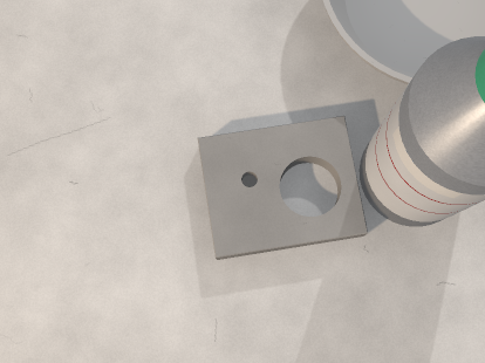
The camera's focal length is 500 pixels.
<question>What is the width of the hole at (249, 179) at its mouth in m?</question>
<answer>0.008</answer>
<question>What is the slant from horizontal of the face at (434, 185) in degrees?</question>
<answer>90</answer>
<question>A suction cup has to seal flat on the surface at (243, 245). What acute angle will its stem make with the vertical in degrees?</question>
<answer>1</answer>
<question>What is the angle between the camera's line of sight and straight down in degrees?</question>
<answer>15</answer>
